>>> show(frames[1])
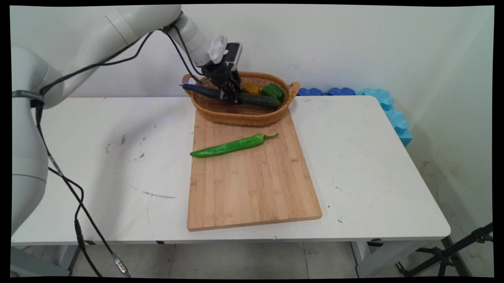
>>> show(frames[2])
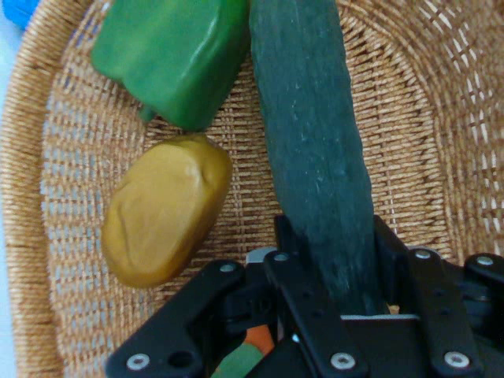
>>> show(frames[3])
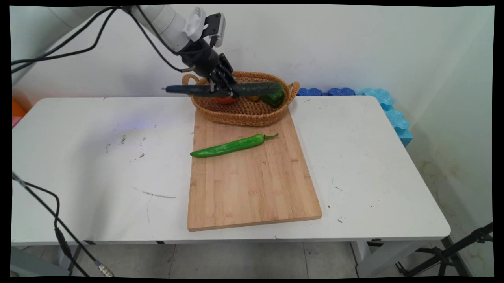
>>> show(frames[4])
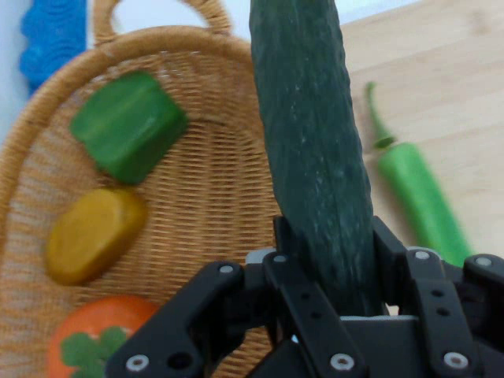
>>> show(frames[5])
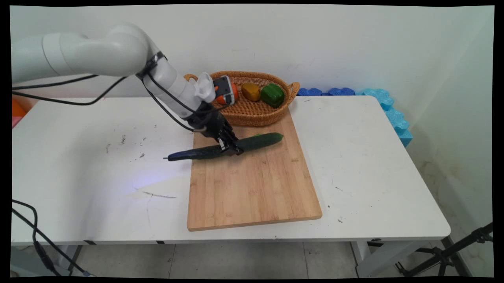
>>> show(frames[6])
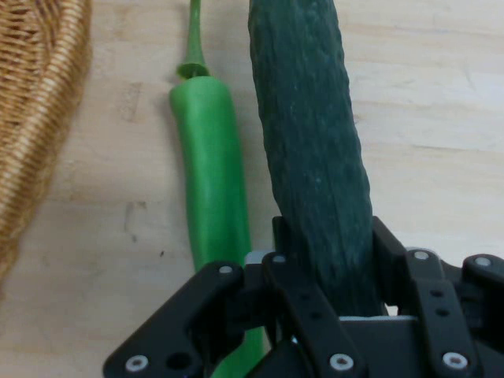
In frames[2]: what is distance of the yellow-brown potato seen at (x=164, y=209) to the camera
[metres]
0.233
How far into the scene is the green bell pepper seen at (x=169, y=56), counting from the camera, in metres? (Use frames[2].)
0.222
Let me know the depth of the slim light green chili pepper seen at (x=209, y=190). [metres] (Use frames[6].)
0.219
